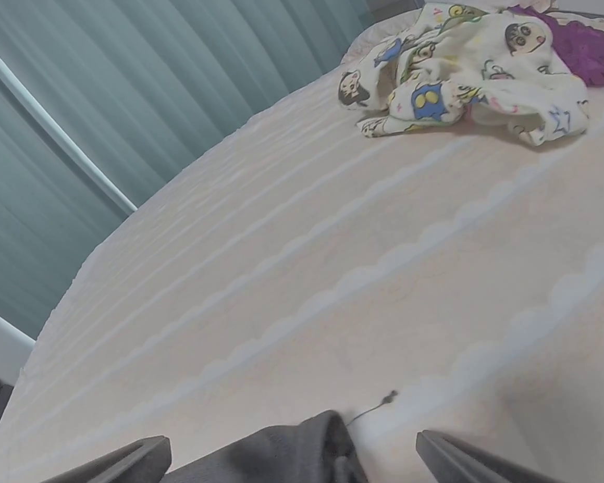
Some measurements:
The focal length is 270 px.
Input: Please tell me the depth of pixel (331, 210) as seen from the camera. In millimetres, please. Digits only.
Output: 235
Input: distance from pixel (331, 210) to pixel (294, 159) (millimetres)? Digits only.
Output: 181
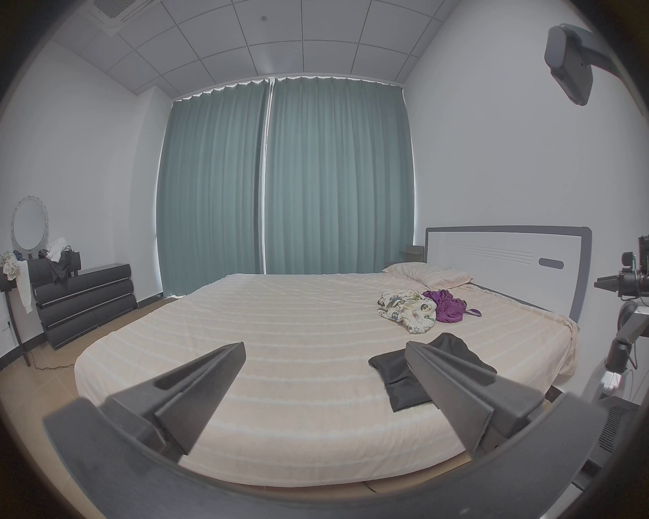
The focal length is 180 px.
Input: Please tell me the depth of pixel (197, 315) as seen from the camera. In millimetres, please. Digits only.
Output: 698
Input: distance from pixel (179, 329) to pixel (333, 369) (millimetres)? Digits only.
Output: 622
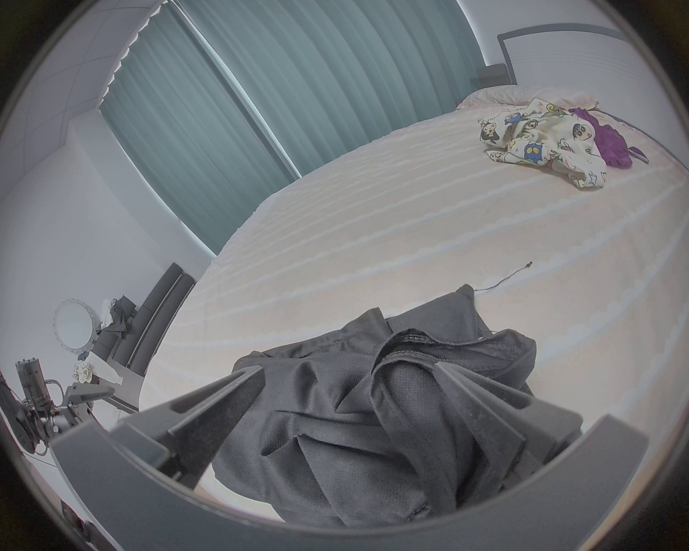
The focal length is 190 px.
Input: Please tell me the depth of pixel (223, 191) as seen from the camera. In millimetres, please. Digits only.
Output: 1554
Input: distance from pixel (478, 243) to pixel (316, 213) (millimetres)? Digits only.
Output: 415
